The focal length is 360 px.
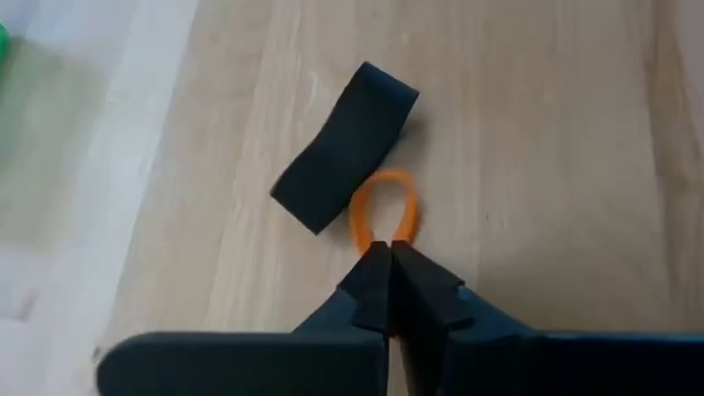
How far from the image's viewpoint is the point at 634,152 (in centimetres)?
10.1

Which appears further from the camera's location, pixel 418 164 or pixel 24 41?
pixel 24 41

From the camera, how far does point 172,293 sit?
136 mm

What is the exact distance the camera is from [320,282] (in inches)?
4.68

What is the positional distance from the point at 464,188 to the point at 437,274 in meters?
0.041

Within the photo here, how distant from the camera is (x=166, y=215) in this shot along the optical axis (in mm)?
148

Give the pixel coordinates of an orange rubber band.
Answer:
[383, 211]

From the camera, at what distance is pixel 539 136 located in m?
0.110

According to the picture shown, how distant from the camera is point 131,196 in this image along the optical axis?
0.157 m

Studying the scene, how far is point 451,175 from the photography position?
0.379 ft

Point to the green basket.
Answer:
[4,44]

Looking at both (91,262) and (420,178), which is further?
(91,262)

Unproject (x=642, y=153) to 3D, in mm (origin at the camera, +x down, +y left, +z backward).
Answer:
(-14, -82, -100)

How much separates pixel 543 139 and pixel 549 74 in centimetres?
2.3

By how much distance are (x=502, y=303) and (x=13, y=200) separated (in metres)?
0.235

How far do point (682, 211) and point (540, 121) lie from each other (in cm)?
4.4

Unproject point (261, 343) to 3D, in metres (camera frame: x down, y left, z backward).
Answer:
(0.014, 0.009, -0.035)

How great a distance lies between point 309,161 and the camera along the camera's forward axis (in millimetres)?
105

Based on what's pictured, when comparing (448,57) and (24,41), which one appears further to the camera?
(24,41)
